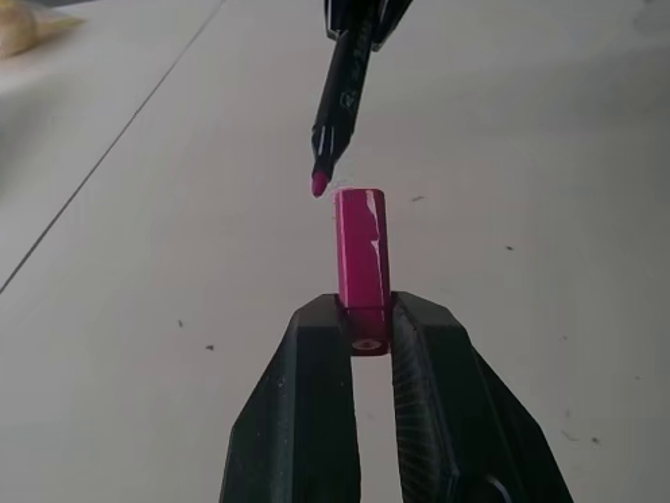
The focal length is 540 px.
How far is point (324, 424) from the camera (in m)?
0.063
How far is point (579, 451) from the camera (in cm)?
14.1
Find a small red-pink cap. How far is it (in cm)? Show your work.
Location: (363, 256)
Endpoints: (358, 188), (368, 355)
Size in pixels = √((368 - 358)² + (355 - 188)²) = 167 px
Physical size ≈ 3.2 cm
Distance from the camera = focal length × physical size / size in pixels = 540 × 3.2 / 167 = 10.3 cm
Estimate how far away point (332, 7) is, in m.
0.157
